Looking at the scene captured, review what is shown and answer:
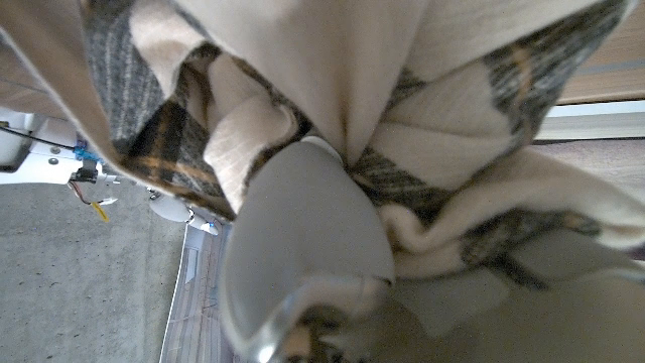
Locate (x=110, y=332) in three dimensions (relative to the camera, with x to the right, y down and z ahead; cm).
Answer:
(-69.6, 41.8, 72.8)

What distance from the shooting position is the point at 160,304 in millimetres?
869

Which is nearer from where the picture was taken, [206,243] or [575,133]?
[575,133]

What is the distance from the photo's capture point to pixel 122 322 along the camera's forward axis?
75.8 centimetres

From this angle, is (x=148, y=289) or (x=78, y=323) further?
(x=148, y=289)

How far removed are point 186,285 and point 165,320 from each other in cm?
20.3

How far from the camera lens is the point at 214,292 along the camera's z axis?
2.851ft

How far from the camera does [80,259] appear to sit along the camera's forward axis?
2.148 ft

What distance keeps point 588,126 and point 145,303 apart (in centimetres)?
129.6

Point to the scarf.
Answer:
[404,131]

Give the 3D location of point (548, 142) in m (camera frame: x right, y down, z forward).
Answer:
(0.414, -0.085, 0.411)

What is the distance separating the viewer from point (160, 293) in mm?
868

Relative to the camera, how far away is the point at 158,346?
0.870m

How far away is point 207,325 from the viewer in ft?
2.844

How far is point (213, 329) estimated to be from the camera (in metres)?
0.853

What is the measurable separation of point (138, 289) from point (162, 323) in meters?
0.174

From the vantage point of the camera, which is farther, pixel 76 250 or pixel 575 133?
pixel 76 250

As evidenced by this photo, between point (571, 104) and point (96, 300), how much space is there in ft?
4.162
